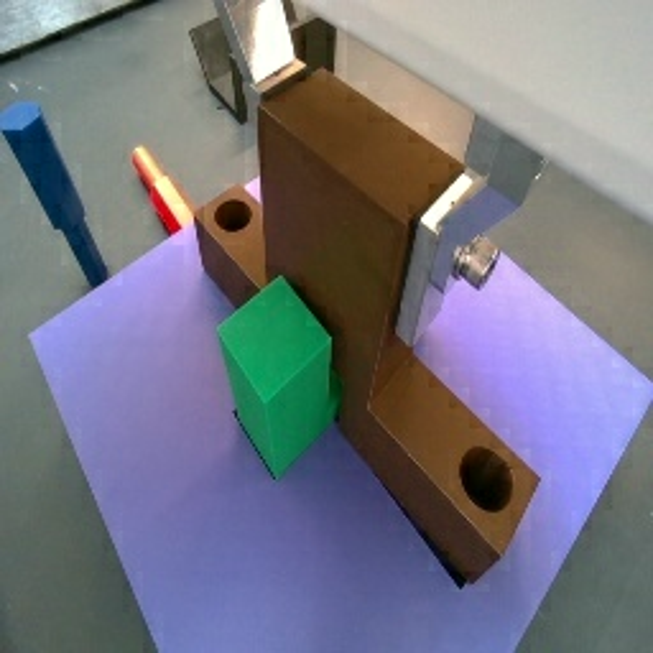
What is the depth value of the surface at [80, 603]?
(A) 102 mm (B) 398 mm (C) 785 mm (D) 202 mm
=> (D) 202 mm
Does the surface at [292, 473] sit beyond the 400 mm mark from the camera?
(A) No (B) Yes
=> (A) No
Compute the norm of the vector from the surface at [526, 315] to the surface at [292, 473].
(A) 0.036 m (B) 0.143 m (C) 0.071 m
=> (B) 0.143 m
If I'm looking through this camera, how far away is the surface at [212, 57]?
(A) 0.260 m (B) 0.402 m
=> (B) 0.402 m
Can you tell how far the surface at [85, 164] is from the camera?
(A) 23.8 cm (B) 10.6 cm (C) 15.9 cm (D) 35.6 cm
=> (D) 35.6 cm
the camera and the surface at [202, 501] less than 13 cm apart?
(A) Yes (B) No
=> (B) No
